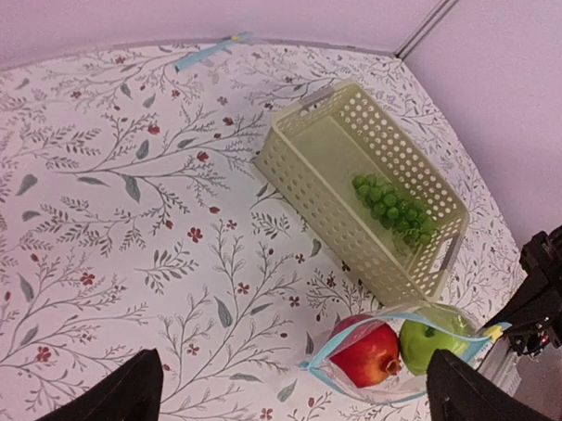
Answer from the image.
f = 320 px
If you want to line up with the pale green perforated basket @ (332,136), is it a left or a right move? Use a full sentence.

From the hand's current position, the pale green perforated basket @ (332,136) is to the right.

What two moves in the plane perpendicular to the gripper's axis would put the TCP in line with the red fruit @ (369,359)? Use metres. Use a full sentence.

To line the gripper up with the red fruit @ (369,359) in its own frame, it should move 0.066 m right and 0.141 m down.

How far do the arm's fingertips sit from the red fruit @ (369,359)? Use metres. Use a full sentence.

Measured from the fingertips, the red fruit @ (369,359) is 0.191 m away.

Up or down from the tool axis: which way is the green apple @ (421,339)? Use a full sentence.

In the gripper's frame, pointing straight at the green apple @ (421,339) requires the gripper to move down.

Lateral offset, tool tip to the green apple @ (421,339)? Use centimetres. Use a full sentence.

The TCP must translate sideways to align with the green apple @ (421,339), by 11.1 cm right.

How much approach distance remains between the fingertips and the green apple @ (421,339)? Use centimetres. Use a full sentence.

Counting only the direction the gripper points, the green apple @ (421,339) is ahead of the jaw tips by 11.2 cm.

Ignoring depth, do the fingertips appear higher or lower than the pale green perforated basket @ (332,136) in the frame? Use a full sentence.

The fingertips are lower in the frame.

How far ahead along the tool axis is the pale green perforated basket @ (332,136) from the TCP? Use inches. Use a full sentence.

The axial distance from the jaws to the pale green perforated basket @ (332,136) is 17.5 in.

